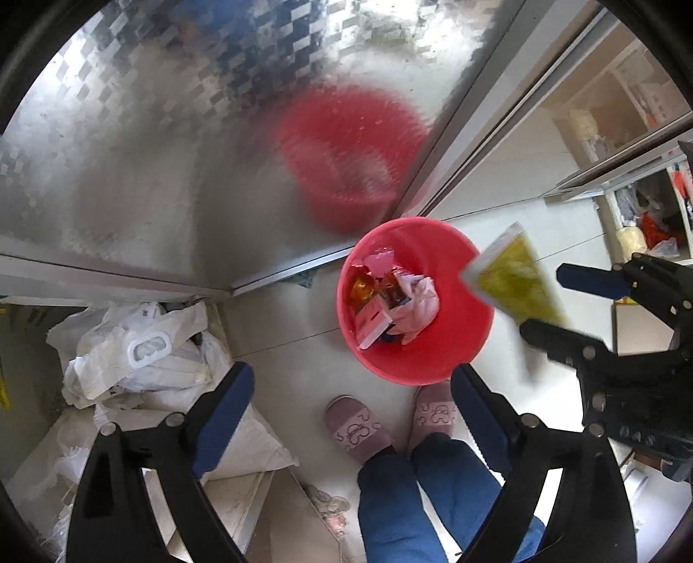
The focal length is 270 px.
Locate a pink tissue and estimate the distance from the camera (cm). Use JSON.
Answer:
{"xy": [418, 309], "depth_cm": 40.4}

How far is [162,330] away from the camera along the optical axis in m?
0.28

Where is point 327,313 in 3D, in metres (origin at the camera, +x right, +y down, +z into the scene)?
(-0.042, 0.043, 0.488)

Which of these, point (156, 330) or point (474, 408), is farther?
point (156, 330)

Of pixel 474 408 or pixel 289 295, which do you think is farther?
pixel 289 295

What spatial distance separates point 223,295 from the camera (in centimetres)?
40.3

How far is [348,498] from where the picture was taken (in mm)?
473

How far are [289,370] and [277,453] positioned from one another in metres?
0.16

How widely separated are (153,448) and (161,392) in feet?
1.08

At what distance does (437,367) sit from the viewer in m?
0.34

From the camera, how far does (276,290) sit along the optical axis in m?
0.48

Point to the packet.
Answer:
(516, 277)

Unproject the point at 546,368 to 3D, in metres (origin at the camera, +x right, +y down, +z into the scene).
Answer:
(0.496, 0.198, 0.510)

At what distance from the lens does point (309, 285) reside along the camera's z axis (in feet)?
1.61

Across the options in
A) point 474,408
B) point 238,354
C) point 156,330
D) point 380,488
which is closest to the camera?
point 474,408

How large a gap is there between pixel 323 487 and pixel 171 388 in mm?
398

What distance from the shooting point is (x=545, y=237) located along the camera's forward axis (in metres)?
0.53

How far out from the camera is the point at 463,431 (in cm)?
49.1

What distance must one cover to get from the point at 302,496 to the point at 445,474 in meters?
0.29

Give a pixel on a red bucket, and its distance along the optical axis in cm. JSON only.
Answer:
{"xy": [433, 355], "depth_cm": 36.9}
